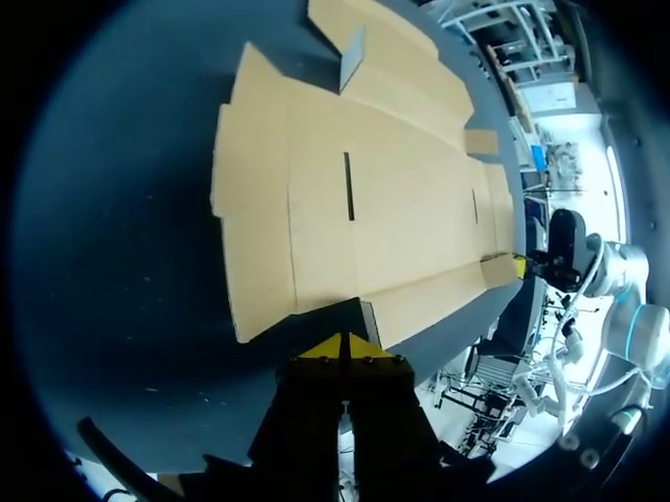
**At what distance from the camera does point 253,421 appear?
A) 0.198 metres
B) 0.098 metres**
B) 0.098 metres

**What depth would a depth sensor at the camera report for point 200,141?
A) 0.131 metres
B) 0.079 metres
C) 0.047 metres**
B) 0.079 metres

**Where along the depth axis is point 515,343, counting from the camera?
A) 1.453 metres
B) 0.489 metres
C) 0.843 metres
D) 2.507 metres**
C) 0.843 metres

**Estimate the distance from the camera to point 422,338.
A) 0.271 metres
B) 0.183 metres**
B) 0.183 metres

**What depth does the camera see point 285,221 at?
A) 0.107 metres
B) 0.053 metres
C) 0.075 metres**
A) 0.107 metres

